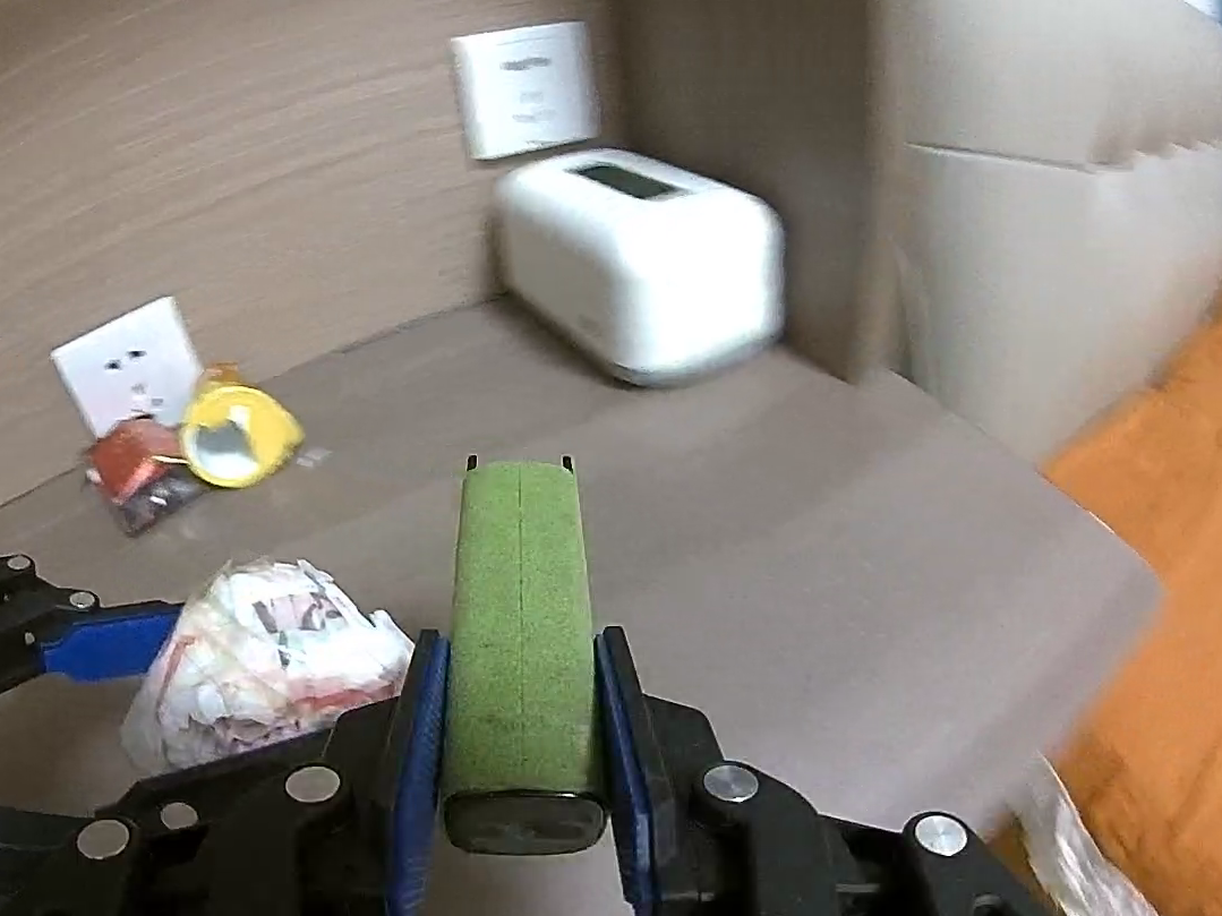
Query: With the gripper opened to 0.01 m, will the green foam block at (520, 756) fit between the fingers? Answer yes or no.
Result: No.
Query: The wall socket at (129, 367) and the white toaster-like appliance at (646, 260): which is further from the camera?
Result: The wall socket.
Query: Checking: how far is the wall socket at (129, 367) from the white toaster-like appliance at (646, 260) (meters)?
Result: About 0.320 m.
